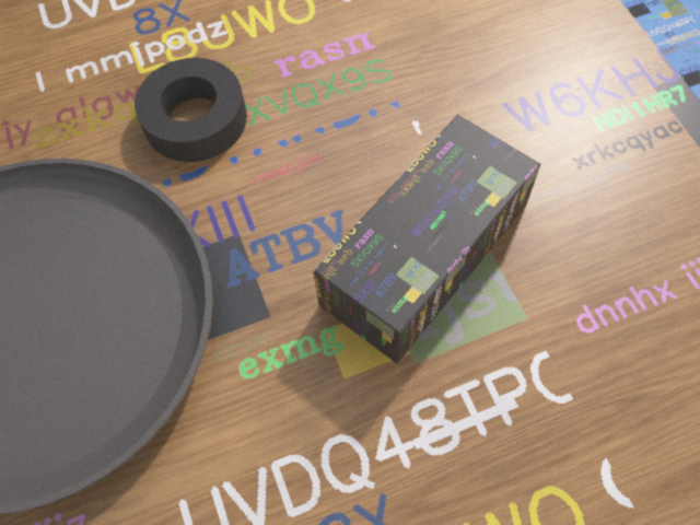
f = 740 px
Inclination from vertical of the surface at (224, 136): 0°
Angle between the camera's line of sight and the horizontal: 63°
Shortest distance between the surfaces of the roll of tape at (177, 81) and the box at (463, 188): 4.1 inches
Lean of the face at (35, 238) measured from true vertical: 90°
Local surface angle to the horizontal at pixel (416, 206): 0°
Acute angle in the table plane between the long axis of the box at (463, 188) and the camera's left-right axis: 51°
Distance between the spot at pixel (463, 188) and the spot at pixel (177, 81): 7.1 inches
